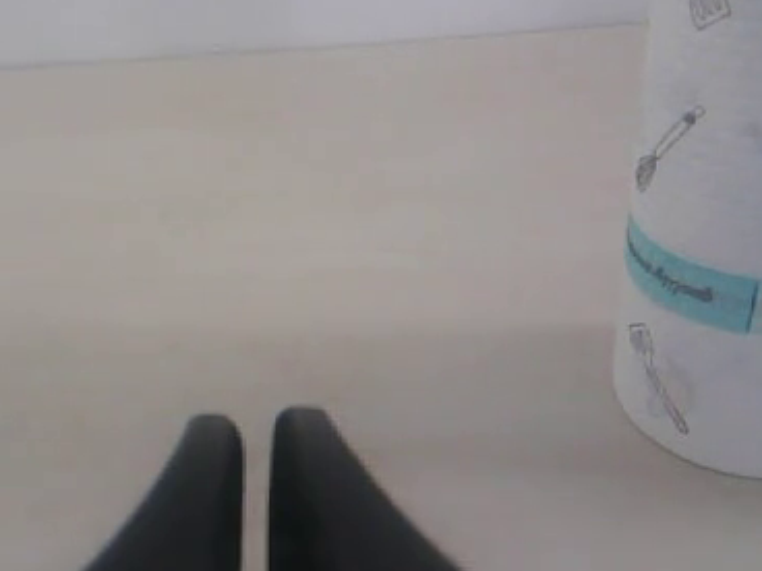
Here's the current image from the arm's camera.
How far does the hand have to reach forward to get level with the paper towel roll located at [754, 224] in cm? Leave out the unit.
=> 17.8
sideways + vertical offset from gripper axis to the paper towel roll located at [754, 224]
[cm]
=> right: 14.1, down: 2.2
